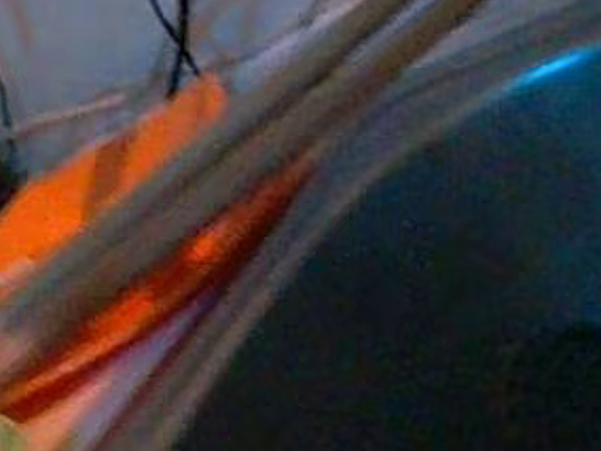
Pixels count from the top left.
straight-line distance point [576, 375] to point [392, 123] (inches) ... 13.2
point [576, 375] distance from viewpoint (inches) ... 3.6
point [216, 320] / point [278, 322] distance (inches) ... 1.0
point [149, 375] distance from viewpoint (inches) ... 13.3
estimated depth of point [240, 314] (inches) ... 13.6
closer to viewer point [392, 123] vs point [278, 322] ... point [278, 322]
point [534, 265]/point [216, 320] closer to camera ... point [216, 320]
